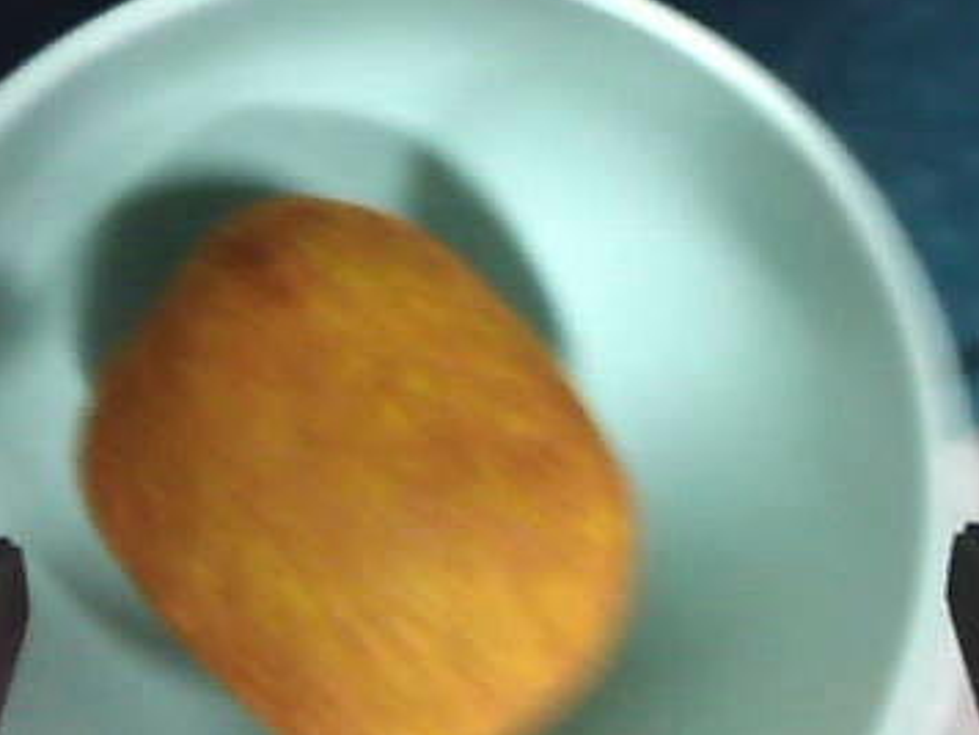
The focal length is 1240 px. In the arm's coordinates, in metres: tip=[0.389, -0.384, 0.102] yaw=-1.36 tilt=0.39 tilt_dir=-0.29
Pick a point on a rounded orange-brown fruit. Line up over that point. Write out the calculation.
Rounded orange-brown fruit: pixel (356, 485)
Where the gripper would land: (468, 523)
Error right in the image: about -0.012 m
Error up in the image: about 0.005 m
Image right, in the arm's axes = (cos(yaw), sin(yaw)) = (cos(-1.36), sin(-1.36)) = (0.209, -0.978)
Image up, in the arm's axes = (-sin(yaw), cos(yaw)) = (0.978, 0.209)
Move = error right * image right + error up * image up = -0.012 * (0.209, -0.978) + 0.005 * (0.978, 0.209) = (0.002, 0.013) m
Goal = tip + move = (0.389, -0.384) + (0.002, 0.013) = (0.391, -0.371) m
Distance to move = sqrt(0.002^2 + 0.013^2) = 0.013 m
Lined up before the move (within 0.02 m)? 0.013 < 0.02, so yes
